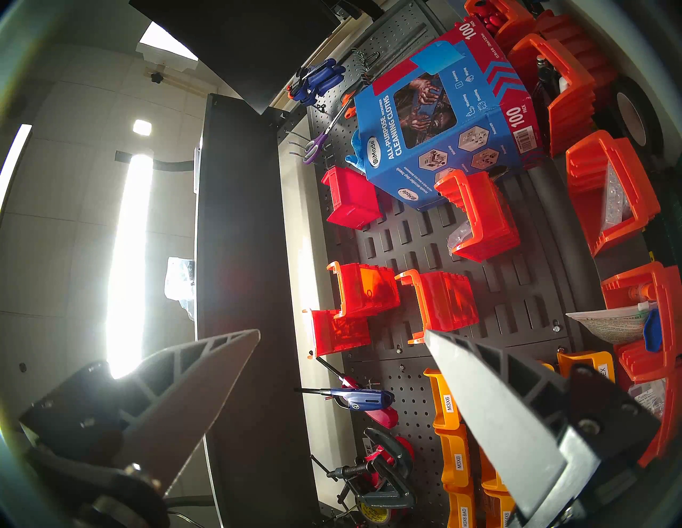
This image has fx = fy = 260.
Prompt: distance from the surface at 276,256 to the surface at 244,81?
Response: Approximately 53.8 cm.

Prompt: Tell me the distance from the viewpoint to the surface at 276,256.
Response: Approximately 84.6 cm.

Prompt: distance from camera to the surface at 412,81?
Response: Approximately 35.6 cm.

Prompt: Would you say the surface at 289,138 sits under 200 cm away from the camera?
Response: Yep.

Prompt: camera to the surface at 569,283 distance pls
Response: Approximately 34.8 cm.

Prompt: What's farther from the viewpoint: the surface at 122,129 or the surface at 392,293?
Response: The surface at 122,129.

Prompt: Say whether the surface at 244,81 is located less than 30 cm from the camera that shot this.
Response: Nope.

